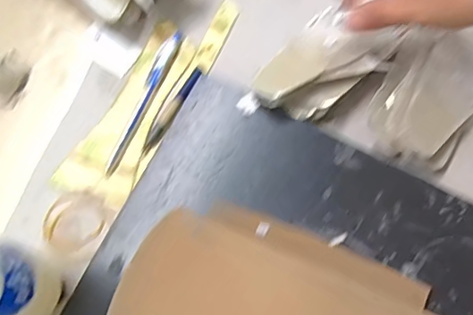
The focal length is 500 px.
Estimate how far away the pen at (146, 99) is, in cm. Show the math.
Opposite edges: (177, 31), (108, 177)
Physical size parallel to the image plane ~ 13.8 cm
Size in pixels = sqrt((177 - 108)**2 + (177 - 31)**2) = 161 px
Depth = focal length * physical size / size in pixels = 500 * 13.8 / 161 = 42.9 cm
